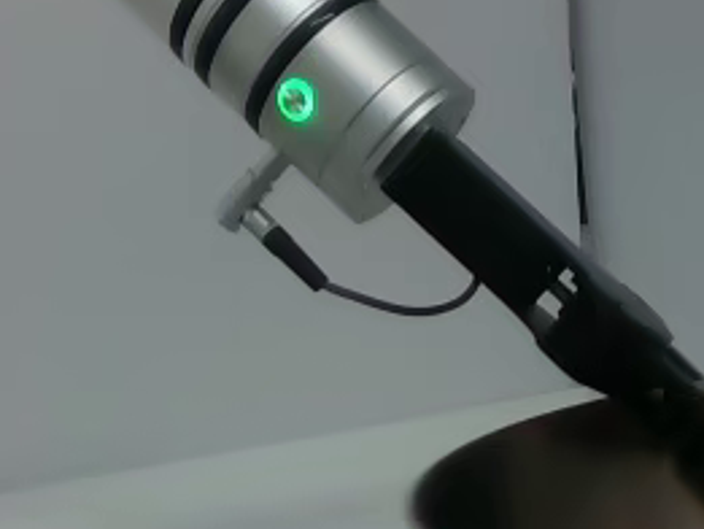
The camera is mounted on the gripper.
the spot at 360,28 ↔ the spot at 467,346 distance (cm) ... 54.7
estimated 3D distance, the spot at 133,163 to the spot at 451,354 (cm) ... 24.3
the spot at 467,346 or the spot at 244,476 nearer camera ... spot at 244,476
